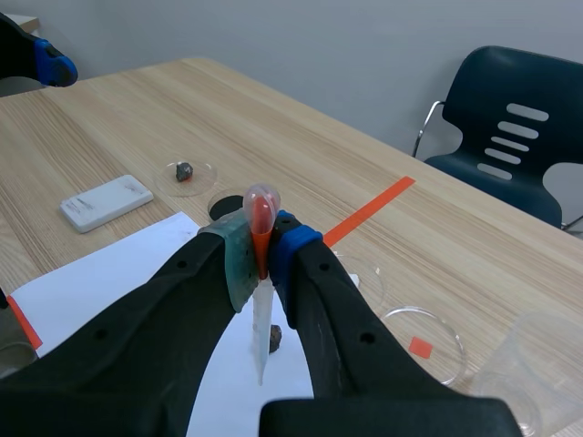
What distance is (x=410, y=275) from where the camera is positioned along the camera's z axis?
17.16 inches

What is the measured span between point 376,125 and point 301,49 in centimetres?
35.3

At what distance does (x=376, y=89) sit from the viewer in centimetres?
115.5

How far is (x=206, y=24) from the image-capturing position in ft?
3.789

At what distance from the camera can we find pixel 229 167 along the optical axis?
567 millimetres

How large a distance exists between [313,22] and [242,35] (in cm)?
24.2

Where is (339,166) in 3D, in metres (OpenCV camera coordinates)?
(0.070, -0.084, 0.597)

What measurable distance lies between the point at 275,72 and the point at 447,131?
609 mm

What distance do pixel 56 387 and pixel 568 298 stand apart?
533mm

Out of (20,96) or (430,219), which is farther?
(20,96)

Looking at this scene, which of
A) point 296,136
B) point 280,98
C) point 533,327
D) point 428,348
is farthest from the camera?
point 280,98

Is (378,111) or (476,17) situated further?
(378,111)

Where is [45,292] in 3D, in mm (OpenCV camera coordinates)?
(-265, 80, 370)

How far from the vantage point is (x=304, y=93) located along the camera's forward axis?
1.238 meters

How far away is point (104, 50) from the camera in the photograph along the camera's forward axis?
1.202m

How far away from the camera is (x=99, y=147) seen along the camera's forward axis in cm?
57.6

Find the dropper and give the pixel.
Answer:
(262, 319)

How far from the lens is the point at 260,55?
1.189m
